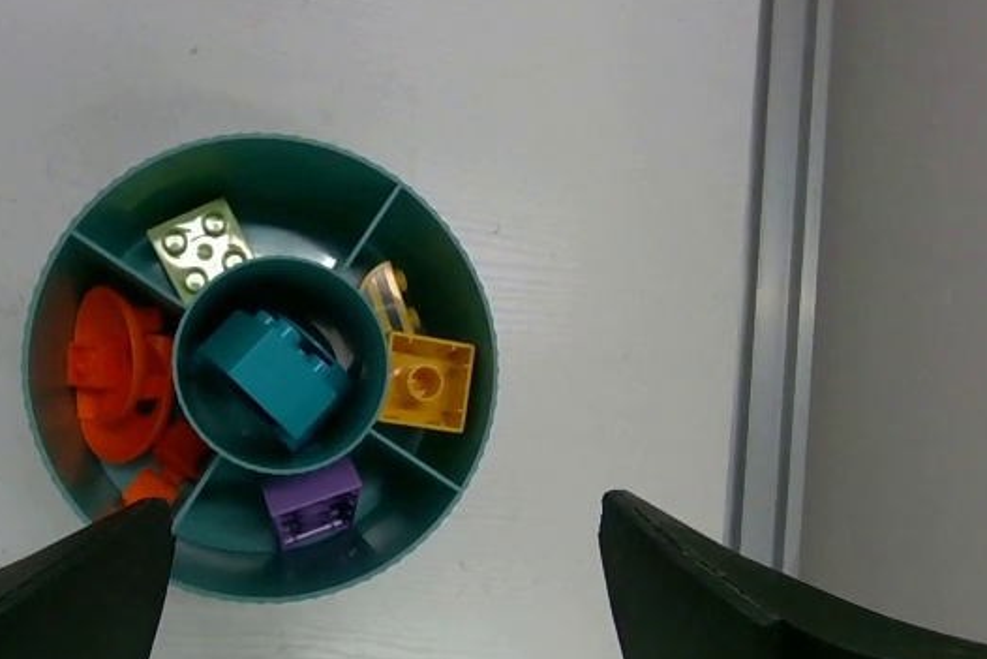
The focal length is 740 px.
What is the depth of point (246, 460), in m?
0.210
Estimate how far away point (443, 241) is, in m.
0.253
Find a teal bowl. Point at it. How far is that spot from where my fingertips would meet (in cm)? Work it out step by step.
Where the fingertips would meet: pixel (384, 510), depth ≈ 14.9 cm
Teal bowl: pixel (308, 201), depth ≈ 28.1 cm
Ahead = object depth − fingertip depth = 28.1 − 14.9 = 13.2 cm
Right of the fingertips ≈ -3.4 cm
Down from the fingertips ≈ -10.0 cm
Straight-line distance = √(ahead² + right² + down²) = √(13.2² + (-3.4)² + (-10.0)²) = 16.9 cm
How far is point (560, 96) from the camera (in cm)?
36.2
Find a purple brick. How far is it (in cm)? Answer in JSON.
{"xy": [314, 504], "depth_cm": 24.7}
